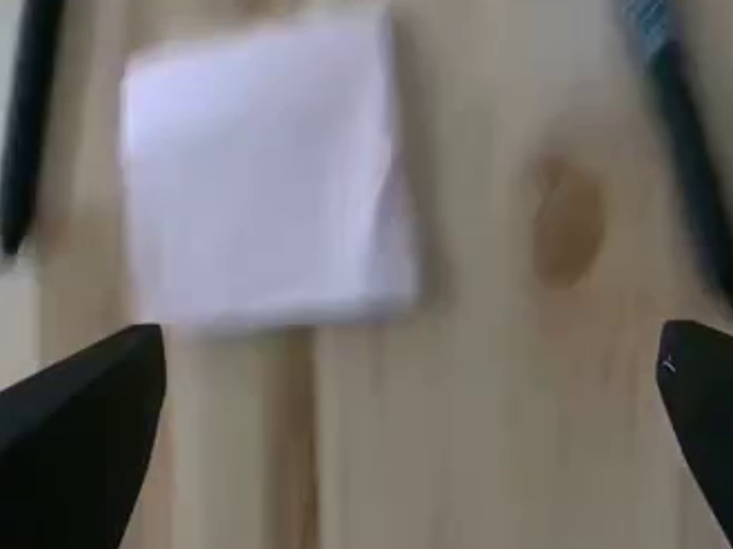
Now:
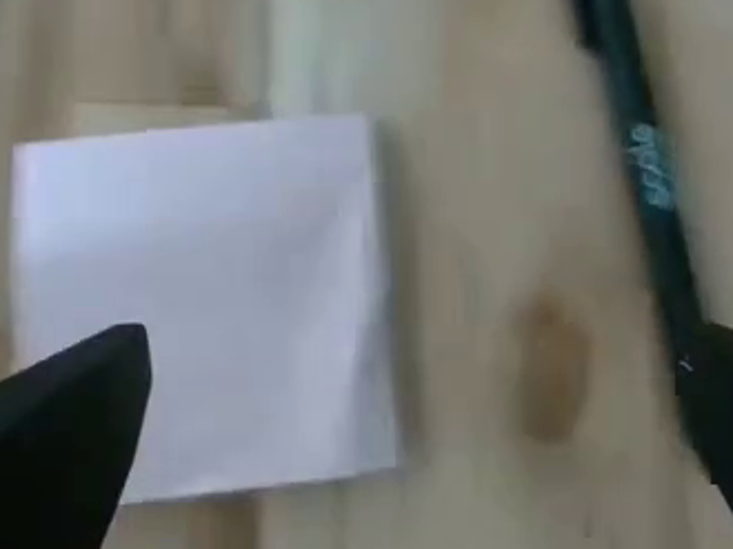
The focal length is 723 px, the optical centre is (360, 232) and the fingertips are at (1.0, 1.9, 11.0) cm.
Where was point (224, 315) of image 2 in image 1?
[271, 186]
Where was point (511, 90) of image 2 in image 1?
out of view
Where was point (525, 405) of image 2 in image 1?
[540, 247]
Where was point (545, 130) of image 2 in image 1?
out of view
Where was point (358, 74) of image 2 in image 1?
out of view
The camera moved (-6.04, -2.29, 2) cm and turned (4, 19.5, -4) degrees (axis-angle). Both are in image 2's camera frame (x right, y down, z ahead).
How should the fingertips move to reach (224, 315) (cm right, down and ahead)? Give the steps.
Match in image 1: (271, 186)
Lens distortion: small
With the camera's turn undone = (271, 186) rotated by (-4, -19.5, 4) degrees = (2, 219)
Shift in x = 2 - 224 = -222 px
Pixels from centre = 2 - 360 = -358 px
Depth = (focal length * move right - pixels from centre * move ahead) / shift = (723 * (-6.04) - (-358) * 2) / (-222) = (-4366.92 - (-716)) / (-222) = -3650.92 / (-222) = 16.4 cm
Right of the camera = (x - centre x) * depth / focal length = (224 - 360) * 16.4 / 723 = -3.1 cm
Down from the camera = (y - centre y) * depth / focal length = (315 - 232) * 16.4 / 723 = 1.9 cm
From the fingertips = (right, down, depth) - fingertips = (-3.1, 1.9, 16.4) - (1.0, 1.9, 11.0) = (-4.1, 0.0, 5.4) cm
Would the fingertips close on that exact spot? no
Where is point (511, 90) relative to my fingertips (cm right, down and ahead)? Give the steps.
Match in image 1: out of view, so can't triangulate
Depth: about 16.3 cm
Right of the camera = (x - centre x) * depth / focal length = (511 - 360) * 16.3 / 723 = 3.4 cm
Down from the camera = (y - centre y) * depth / focal length = (90 - 232) * 16.3 / 723 = -3.2 cm
From the fingertips = (right, down, depth) - fingertips = (3.4, -3.2, 16.3) - (1.0, 1.9, 11.0) = (2.4, -5.1, 5.3) cm
Would the fingertips close on that exact spot? no
